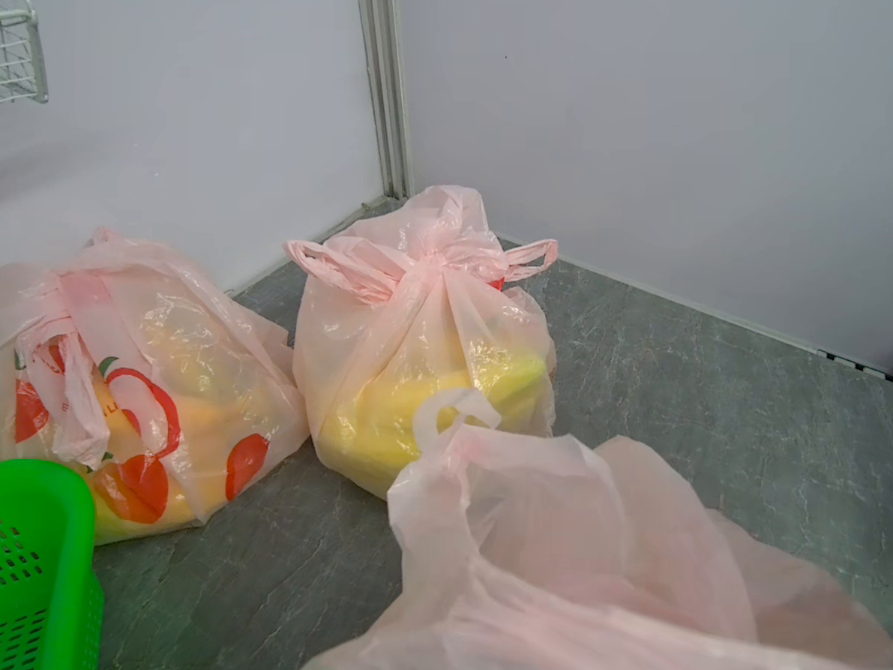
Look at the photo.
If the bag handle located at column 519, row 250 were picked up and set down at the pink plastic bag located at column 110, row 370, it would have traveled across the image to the left.
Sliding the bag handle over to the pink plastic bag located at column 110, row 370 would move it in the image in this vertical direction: down.
